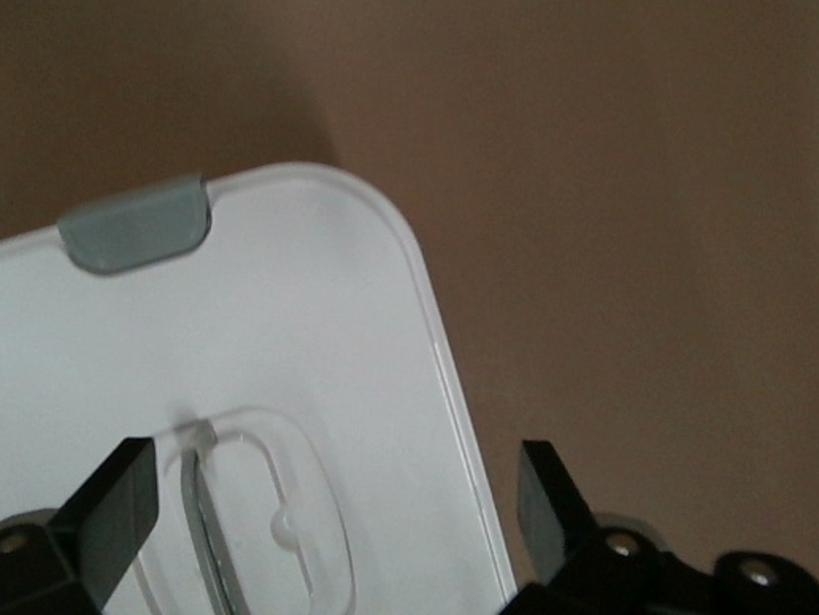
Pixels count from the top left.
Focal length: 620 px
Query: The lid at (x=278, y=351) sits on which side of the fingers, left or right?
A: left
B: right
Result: A
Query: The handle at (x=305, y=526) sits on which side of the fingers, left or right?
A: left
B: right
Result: A
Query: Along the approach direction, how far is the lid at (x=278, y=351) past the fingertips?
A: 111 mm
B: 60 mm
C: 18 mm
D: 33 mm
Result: A
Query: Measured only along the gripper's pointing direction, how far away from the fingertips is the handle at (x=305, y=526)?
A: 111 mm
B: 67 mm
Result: A
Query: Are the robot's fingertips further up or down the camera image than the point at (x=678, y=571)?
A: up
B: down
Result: A
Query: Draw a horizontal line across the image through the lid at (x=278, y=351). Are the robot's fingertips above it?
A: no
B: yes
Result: A
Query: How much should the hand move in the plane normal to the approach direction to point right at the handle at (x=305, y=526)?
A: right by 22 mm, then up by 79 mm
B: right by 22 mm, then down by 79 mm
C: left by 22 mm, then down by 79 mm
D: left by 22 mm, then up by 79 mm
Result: C
